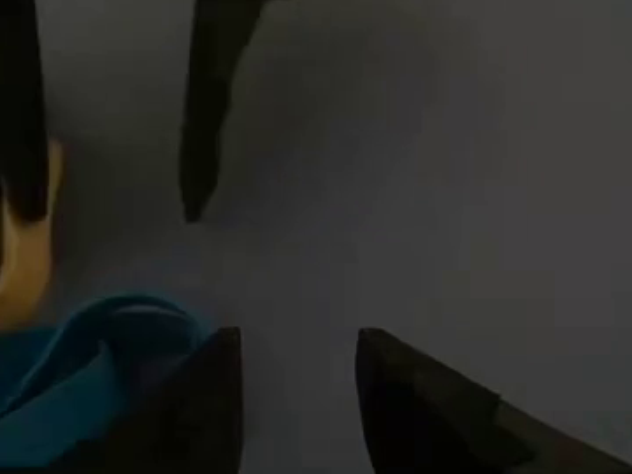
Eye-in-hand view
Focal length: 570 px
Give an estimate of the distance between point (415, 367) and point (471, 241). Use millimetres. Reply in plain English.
Approximately 81 mm.
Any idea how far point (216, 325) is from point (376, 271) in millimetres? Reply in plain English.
Around 46 mm.
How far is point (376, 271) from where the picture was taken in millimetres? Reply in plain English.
159 mm from the camera.
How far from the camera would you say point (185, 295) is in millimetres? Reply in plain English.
About 160 mm.
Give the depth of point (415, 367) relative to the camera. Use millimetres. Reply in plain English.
I'd estimate 88 mm.
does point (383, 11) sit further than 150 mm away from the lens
Yes.
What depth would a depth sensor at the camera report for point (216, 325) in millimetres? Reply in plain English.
About 155 mm from the camera.
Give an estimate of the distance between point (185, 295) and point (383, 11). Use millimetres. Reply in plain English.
The distance is about 127 mm.
